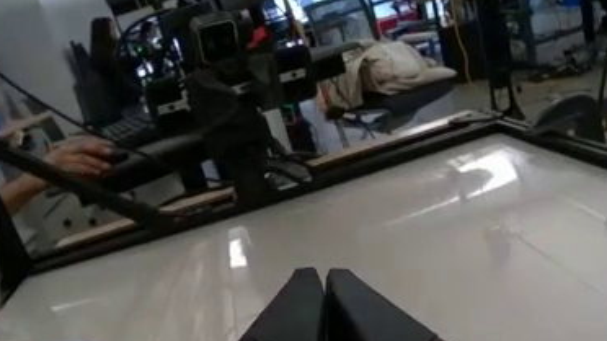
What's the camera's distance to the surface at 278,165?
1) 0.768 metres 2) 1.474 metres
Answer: 1
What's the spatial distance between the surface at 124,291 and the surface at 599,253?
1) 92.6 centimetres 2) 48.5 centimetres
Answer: 2
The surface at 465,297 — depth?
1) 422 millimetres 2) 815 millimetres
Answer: 1
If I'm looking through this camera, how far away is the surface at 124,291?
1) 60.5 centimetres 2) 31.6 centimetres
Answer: 1
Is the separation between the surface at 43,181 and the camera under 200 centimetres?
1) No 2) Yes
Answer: 2
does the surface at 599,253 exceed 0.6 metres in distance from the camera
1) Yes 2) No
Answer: 2
